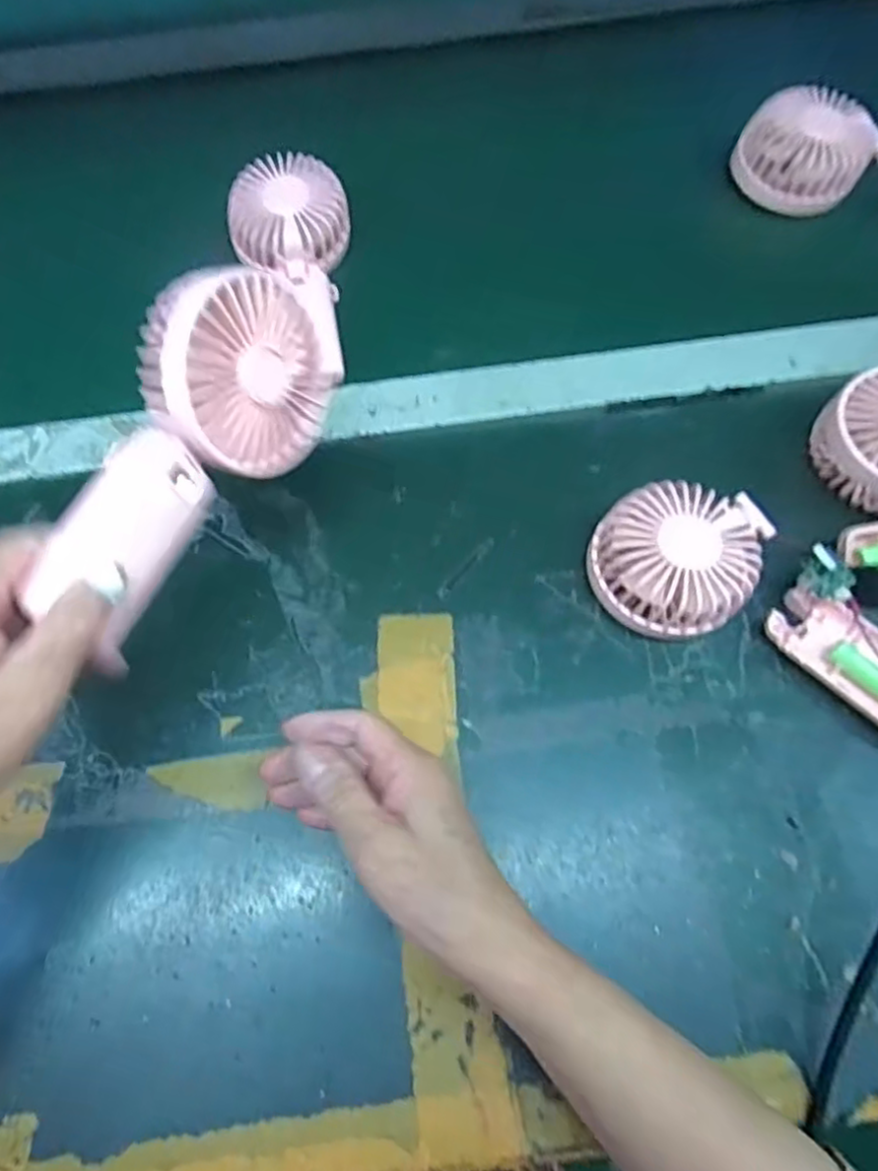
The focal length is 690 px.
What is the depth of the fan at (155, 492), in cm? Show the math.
Edges: (282, 274), (100, 661)
Real size ≈ 18.8 cm
Size in pixels = √((282 − 100)² + (661 − 274)²) = 428 px
Depth = focal length × real size / size in pixels = 690 × 18.8 / 428 = 30.3 cm
